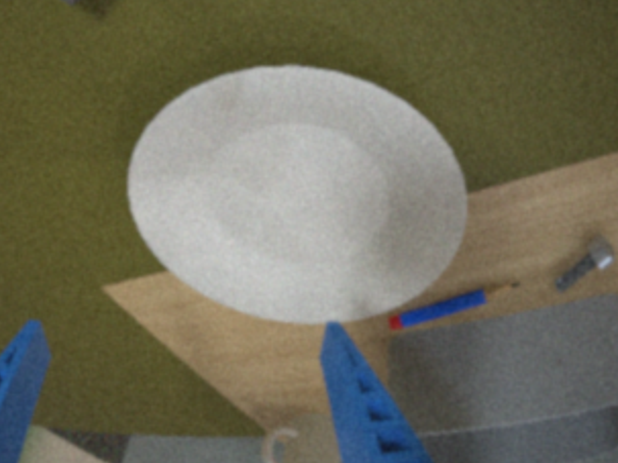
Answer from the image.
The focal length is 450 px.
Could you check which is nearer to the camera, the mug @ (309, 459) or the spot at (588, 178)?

spot at (588, 178)

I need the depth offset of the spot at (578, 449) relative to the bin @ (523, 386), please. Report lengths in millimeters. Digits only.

50

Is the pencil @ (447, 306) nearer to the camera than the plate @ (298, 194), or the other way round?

plate

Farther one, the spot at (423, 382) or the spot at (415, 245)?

spot at (423, 382)

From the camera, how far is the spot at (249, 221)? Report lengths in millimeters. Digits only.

249

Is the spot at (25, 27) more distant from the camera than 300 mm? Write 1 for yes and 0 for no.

0

